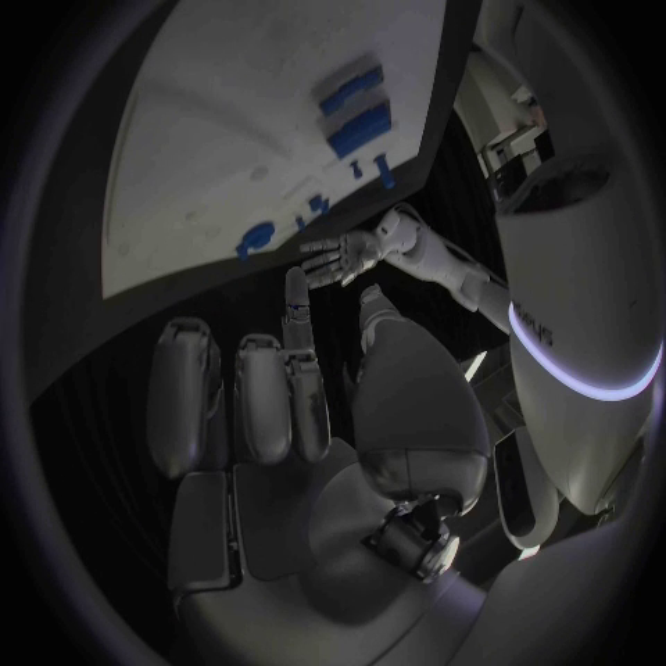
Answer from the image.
estimated depth of the spot at x=477, y=350:
114.0 cm.
range to the spot at x=225, y=275:
41.1 cm.
the spot at x=337, y=203 depth:
37.5 cm.
